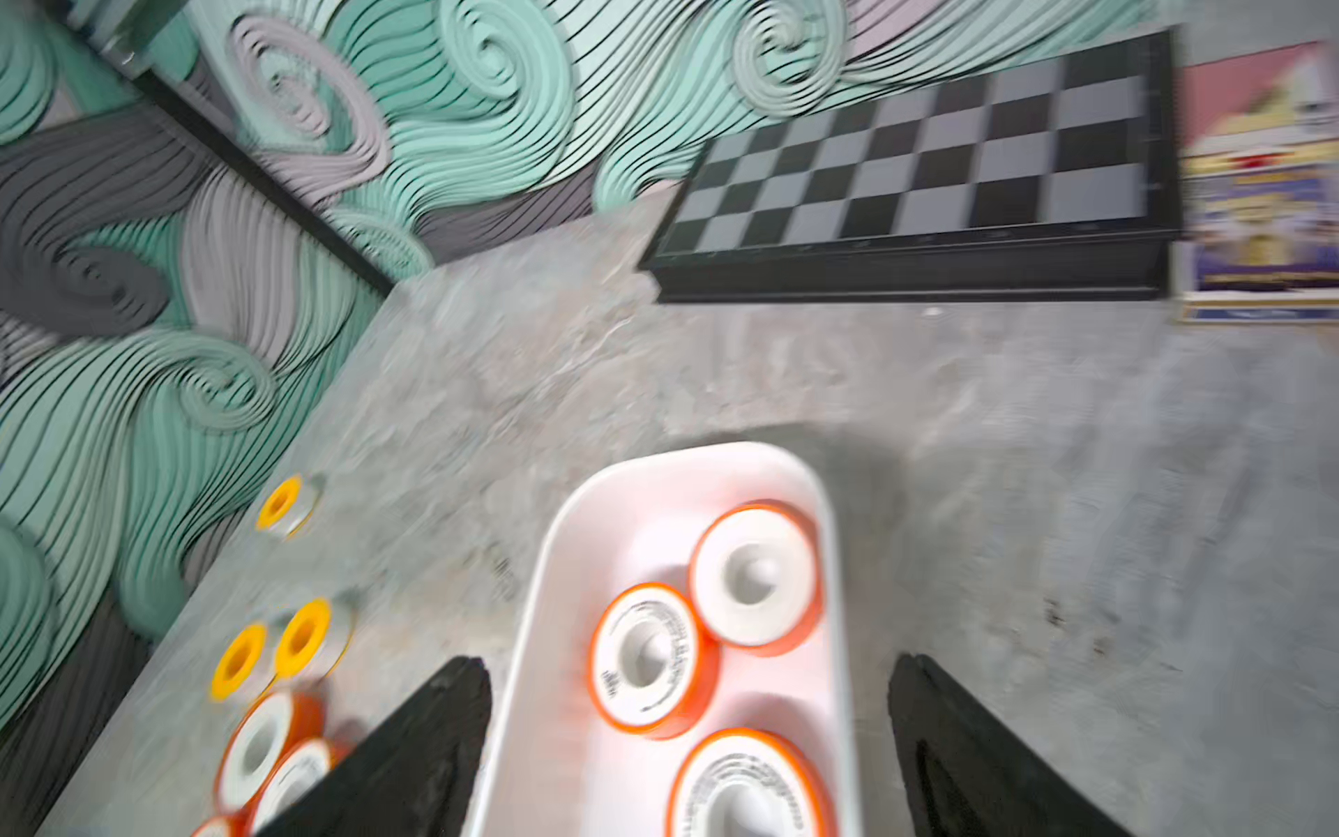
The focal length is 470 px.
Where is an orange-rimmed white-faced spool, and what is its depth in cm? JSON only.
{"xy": [653, 669], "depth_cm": 25.6}
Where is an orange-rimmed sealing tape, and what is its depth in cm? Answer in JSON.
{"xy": [746, 782], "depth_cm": 21.2}
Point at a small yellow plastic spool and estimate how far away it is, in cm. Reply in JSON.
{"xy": [314, 640], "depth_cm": 38.5}
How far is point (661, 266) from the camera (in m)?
0.409
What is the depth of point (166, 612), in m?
0.586
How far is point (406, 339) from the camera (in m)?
0.672
